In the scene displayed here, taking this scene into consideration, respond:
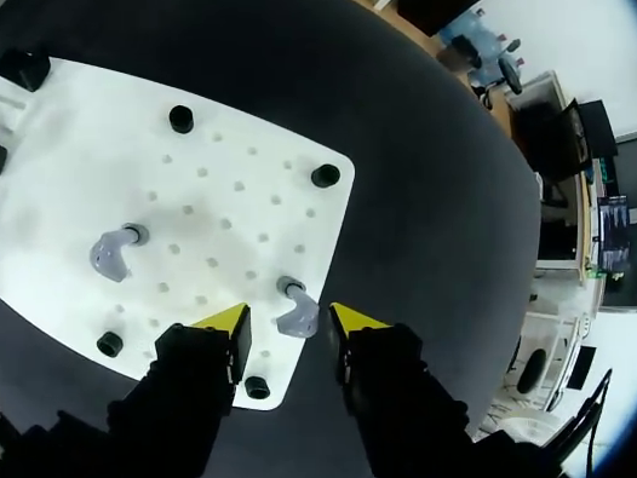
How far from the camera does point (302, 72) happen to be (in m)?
0.141

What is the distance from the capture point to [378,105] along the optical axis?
16.5 centimetres

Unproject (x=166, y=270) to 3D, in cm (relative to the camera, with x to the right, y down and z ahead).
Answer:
(-7.2, 1.7, 10.7)

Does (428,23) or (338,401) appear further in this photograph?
(428,23)

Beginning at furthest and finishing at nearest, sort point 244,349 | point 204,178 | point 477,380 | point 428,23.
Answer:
point 428,23 > point 477,380 > point 204,178 > point 244,349

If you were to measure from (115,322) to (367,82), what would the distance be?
0.223m

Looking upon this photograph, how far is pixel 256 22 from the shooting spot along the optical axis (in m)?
0.126

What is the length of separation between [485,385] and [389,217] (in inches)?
11.44

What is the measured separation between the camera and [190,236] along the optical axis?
11.2 cm

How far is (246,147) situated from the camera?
123 mm

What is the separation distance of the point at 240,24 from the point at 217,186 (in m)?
0.119

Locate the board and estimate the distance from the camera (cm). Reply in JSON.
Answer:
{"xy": [230, 193], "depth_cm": 12.0}

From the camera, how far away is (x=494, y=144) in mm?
241

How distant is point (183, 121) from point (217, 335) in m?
0.096

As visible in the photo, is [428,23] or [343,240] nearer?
[343,240]

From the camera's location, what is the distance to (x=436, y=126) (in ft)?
0.628

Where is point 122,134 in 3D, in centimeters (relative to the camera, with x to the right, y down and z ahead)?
(-9.9, -5.1, 9.5)

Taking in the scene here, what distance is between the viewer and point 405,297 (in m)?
0.173

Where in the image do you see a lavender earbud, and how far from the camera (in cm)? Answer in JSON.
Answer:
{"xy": [299, 318], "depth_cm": 10.1}
